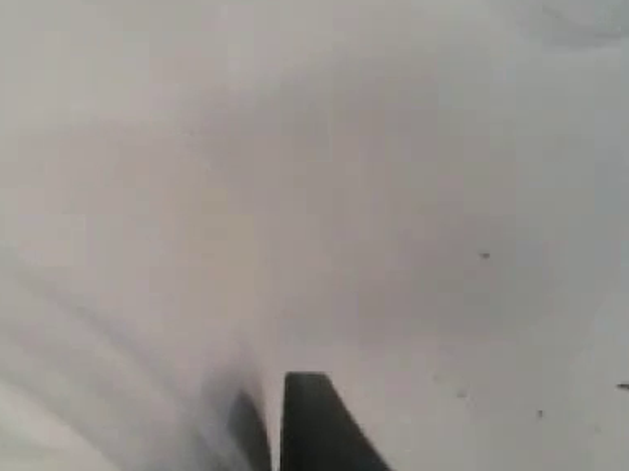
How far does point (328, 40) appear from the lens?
273 mm

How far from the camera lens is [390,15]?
281 millimetres

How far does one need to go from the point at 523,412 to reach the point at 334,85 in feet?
0.44

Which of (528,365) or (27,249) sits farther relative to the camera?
(528,365)

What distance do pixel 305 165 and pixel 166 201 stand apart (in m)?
0.05

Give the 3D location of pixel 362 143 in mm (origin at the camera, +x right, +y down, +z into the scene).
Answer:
(17, -32, 277)

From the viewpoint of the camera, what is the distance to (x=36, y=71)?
0.805ft

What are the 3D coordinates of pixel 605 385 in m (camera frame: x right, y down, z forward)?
(0.105, 0.054, 0.308)

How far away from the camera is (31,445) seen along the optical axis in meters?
0.23

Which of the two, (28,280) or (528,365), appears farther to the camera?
(528,365)

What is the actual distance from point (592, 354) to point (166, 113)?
0.580ft

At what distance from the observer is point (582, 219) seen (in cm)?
30.6

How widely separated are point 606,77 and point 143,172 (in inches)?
7.00

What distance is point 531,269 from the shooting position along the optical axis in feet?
0.98

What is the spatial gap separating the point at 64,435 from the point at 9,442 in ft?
0.05

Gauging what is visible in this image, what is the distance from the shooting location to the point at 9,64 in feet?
0.80

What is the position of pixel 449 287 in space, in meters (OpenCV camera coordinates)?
(0.047, 0.018, 0.288)

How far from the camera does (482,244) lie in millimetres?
292

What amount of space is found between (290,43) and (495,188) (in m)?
0.09

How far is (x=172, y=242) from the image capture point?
0.25 meters
